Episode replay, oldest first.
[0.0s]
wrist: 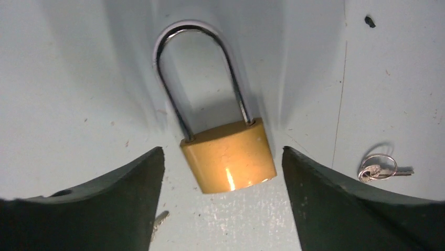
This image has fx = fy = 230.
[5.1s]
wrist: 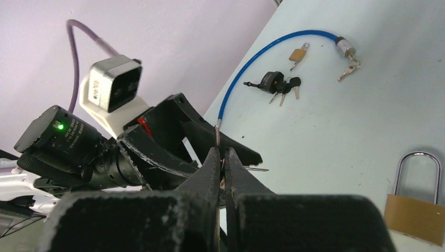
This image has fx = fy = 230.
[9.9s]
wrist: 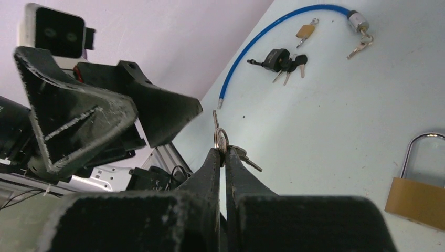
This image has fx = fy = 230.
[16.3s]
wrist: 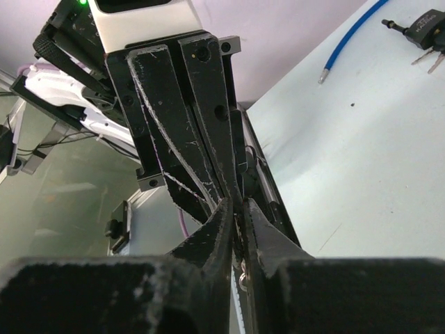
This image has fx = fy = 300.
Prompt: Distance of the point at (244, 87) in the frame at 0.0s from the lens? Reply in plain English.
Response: Looking through the camera, the point at (244, 87) in the frame at 0.0s is about 0.145 m away.

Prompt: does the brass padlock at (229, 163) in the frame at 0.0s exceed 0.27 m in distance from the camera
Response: no

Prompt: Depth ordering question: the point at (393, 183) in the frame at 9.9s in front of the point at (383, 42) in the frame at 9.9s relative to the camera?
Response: yes

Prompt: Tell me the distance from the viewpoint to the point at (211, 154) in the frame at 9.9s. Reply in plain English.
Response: The camera is separated from the point at (211, 154) in the frame at 9.9s by 0.128 m.

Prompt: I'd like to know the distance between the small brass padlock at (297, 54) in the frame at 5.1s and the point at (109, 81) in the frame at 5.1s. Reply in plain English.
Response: The point at (109, 81) in the frame at 5.1s lies at a distance from the small brass padlock at (297, 54) in the frame at 5.1s of about 0.502 m.

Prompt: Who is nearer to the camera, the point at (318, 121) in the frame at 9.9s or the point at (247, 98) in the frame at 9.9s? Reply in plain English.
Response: The nearer to the camera, of the point at (318, 121) in the frame at 9.9s and the point at (247, 98) in the frame at 9.9s, is the point at (318, 121) in the frame at 9.9s.

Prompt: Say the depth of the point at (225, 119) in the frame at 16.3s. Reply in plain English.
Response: The point at (225, 119) in the frame at 16.3s sits 0.166 m from the camera.

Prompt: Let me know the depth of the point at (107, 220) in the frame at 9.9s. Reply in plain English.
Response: The camera is separated from the point at (107, 220) in the frame at 9.9s by 0.032 m.

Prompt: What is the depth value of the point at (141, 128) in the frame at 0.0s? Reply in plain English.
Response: The camera sees the point at (141, 128) in the frame at 0.0s at a depth of 0.157 m.

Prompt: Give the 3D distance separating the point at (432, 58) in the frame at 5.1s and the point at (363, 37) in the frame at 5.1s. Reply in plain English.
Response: The point at (363, 37) in the frame at 5.1s lies at a distance from the point at (432, 58) in the frame at 5.1s of about 0.144 m.

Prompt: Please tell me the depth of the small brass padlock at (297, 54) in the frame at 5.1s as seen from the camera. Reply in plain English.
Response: The small brass padlock at (297, 54) in the frame at 5.1s sits 0.573 m from the camera.

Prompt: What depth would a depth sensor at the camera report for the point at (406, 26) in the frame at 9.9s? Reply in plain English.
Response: The distance from the camera to the point at (406, 26) in the frame at 9.9s comes out to 0.378 m.

